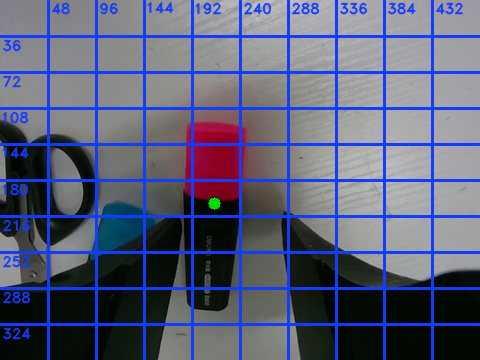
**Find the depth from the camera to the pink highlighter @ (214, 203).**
13 cm

